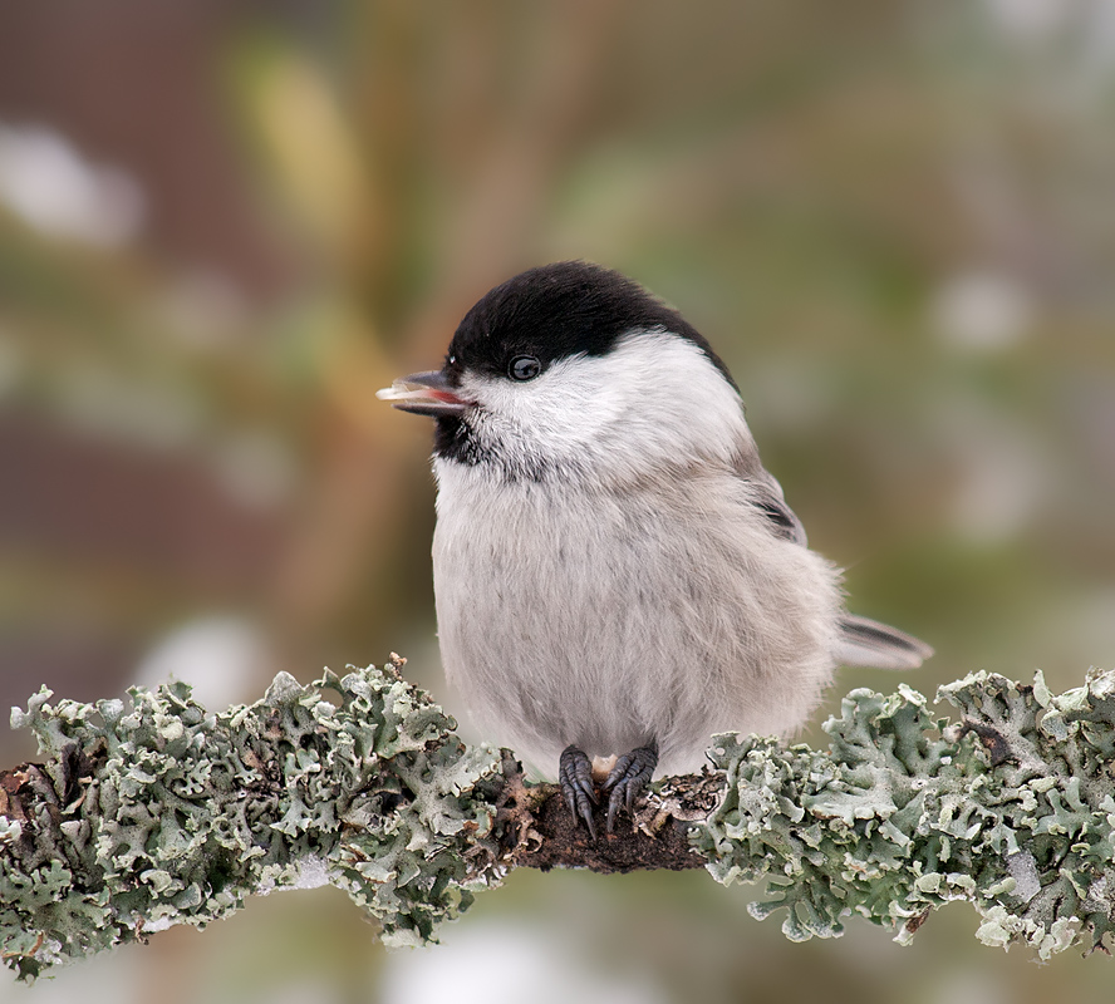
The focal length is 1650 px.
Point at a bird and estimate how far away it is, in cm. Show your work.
Position in the image: (619, 541)
Opposite edges: (499, 285), (710, 742)
Size in pixels = √((710 − 499)² + (742 − 285)²) = 503 px
Actual size ≈ 6.0 cm
Distance = focal length × actual size ÷ size in pixels = 1650 × 6.0 ÷ 503 = 19.7 cm
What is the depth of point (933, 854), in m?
0.162
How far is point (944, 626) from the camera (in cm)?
28.2
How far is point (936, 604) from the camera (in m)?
0.283
